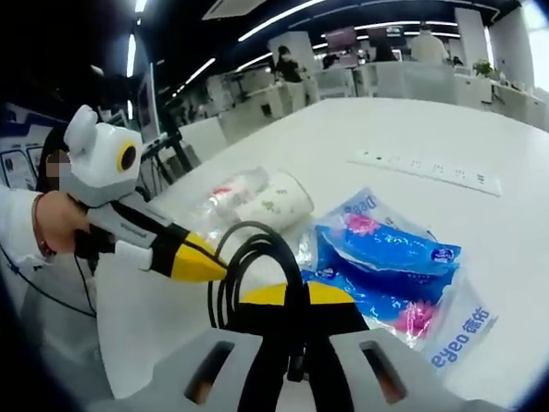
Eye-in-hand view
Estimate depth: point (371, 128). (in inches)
17.2 in
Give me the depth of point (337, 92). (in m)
2.410 m
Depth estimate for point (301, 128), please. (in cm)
59.7 cm
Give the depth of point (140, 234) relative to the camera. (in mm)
130 mm
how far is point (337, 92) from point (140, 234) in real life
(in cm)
300.9 cm
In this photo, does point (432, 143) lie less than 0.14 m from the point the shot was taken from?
No
